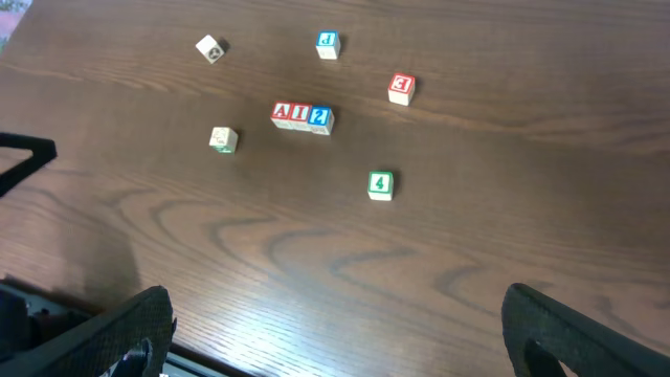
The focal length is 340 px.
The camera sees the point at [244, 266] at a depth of 18.9 inches.
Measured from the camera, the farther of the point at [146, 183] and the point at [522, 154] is the point at [146, 183].
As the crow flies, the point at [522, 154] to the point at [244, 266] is 16.0 inches.
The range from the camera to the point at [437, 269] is 16.6 inches.
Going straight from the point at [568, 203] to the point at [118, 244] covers 25.5 inches.
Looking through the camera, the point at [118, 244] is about 21.3 inches away.
